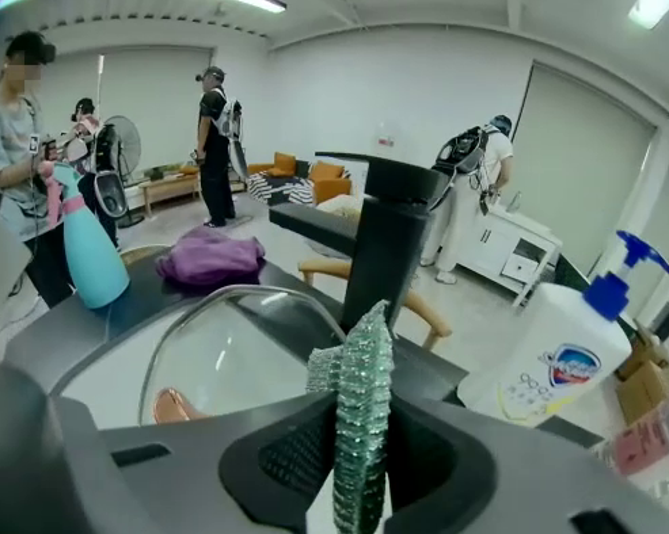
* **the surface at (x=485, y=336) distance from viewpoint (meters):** 1.23
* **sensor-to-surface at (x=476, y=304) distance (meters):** 1.53
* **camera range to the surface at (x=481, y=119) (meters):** 1.59
